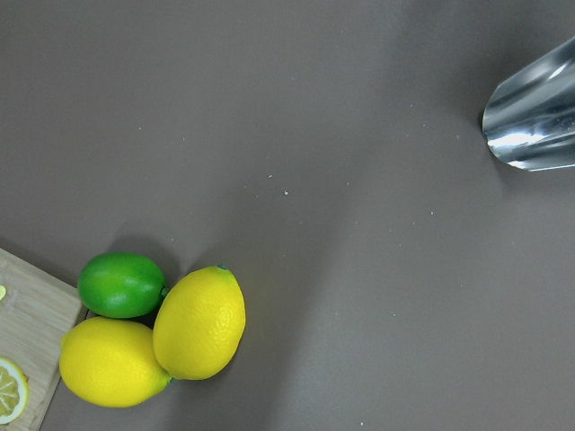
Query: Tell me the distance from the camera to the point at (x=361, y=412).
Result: roughly 34.0 centimetres
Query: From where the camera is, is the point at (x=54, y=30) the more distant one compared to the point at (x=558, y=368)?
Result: yes
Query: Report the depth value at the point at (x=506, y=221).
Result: roughly 32.4 centimetres
